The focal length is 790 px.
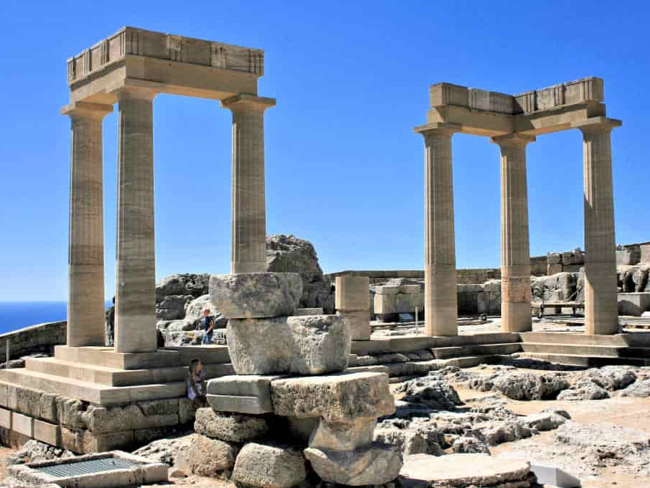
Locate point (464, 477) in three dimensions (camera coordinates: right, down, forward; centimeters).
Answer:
(154, 258, 867)

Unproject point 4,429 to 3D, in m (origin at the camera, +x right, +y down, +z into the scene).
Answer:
(-7.03, 4.06, 17.43)

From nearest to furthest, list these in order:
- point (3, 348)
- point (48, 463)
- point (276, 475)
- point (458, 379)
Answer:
point (276, 475) < point (48, 463) < point (458, 379) < point (3, 348)

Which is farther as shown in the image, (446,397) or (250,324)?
(446,397)

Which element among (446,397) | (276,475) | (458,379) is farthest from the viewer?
(458,379)

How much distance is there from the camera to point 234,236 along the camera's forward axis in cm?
1797

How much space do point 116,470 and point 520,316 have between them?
15.6 meters

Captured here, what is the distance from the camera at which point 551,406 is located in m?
15.5

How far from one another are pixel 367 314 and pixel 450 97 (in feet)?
22.0

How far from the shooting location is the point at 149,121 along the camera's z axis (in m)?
16.7

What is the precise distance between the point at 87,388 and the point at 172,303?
37.4ft

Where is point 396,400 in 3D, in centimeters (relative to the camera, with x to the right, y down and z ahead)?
(139, 305, 1530)

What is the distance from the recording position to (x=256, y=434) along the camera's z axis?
939 cm

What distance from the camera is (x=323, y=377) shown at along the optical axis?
353 inches

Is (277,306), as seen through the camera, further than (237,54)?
No

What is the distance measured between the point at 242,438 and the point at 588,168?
49.6 ft

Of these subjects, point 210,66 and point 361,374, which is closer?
point 361,374

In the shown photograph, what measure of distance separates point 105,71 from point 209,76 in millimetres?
2232

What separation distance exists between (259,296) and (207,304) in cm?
1452

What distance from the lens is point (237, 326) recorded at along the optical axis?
10079 millimetres

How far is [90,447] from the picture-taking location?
1415 centimetres

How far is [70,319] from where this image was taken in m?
18.3

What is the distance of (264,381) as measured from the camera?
9337 millimetres
